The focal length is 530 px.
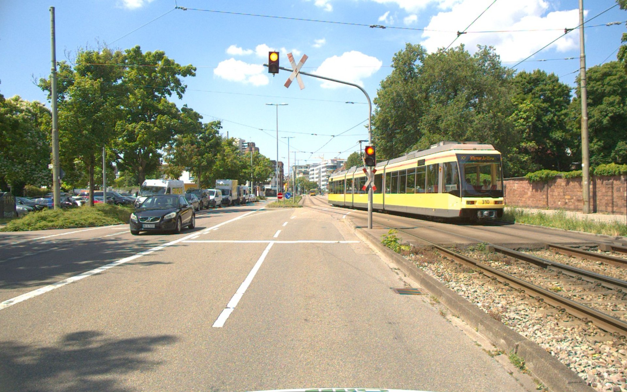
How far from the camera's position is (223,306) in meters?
7.16

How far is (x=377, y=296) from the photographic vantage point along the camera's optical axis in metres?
7.97

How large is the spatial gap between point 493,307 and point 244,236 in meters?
12.6

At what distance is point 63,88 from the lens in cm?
2975

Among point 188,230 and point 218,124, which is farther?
point 218,124

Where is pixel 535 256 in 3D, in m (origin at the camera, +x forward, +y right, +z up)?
(12.43, 5.11, -1.44)

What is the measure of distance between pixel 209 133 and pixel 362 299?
55611mm

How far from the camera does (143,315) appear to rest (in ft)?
21.6

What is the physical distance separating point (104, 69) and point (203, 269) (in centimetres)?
2390

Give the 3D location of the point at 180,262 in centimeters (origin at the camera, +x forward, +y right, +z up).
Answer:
(1140, -300, -144)

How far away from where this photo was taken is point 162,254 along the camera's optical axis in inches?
512

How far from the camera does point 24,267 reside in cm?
1124

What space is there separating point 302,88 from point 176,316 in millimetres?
14294

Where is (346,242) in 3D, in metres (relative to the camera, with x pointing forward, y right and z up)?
(16.33, 0.85, -1.45)

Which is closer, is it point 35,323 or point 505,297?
point 35,323

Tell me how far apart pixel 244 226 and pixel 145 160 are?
61.9 feet

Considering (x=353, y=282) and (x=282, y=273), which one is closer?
(x=353, y=282)

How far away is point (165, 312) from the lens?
6722 mm

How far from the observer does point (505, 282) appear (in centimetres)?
890

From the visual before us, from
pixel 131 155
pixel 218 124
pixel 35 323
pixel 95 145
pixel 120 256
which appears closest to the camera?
pixel 35 323

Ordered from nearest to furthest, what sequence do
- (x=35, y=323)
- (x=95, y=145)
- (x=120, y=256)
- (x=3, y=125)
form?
1. (x=35, y=323)
2. (x=120, y=256)
3. (x=95, y=145)
4. (x=3, y=125)

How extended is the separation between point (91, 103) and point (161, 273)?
24114 millimetres

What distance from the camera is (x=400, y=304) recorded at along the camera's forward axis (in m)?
7.36
